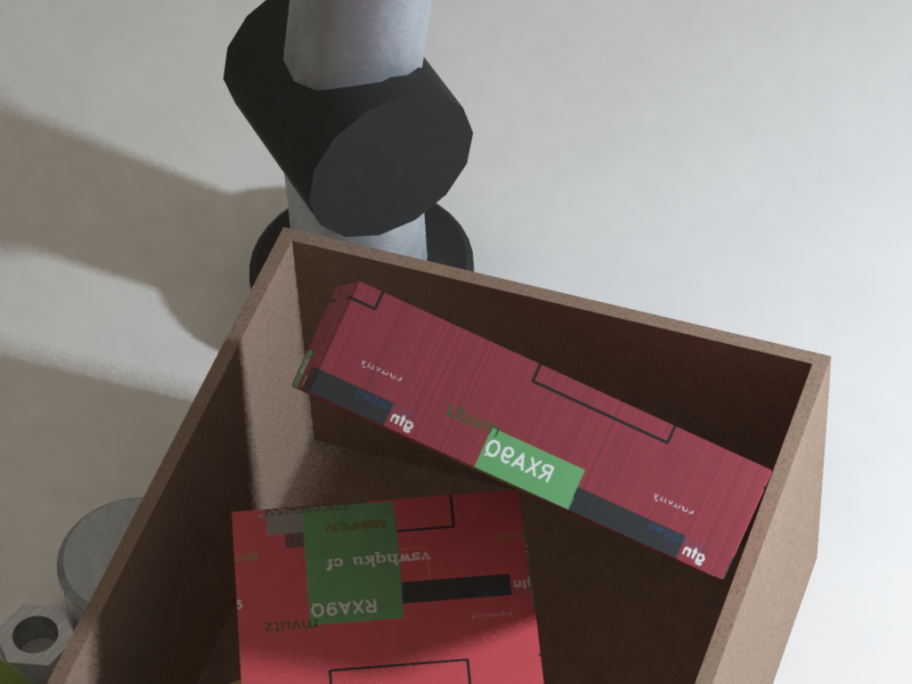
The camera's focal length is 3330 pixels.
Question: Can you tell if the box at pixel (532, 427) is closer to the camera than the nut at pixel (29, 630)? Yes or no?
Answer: yes

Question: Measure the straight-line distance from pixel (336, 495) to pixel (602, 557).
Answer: 0.5 ft

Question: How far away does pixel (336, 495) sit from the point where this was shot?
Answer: 6.1 ft

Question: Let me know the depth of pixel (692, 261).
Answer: 6.5 ft

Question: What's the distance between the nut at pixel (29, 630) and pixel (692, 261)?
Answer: 1.5 ft

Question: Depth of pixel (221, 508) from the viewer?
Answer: 5.7 ft

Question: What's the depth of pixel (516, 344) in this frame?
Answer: 5.8 ft

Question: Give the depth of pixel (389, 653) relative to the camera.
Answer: 5.2 ft

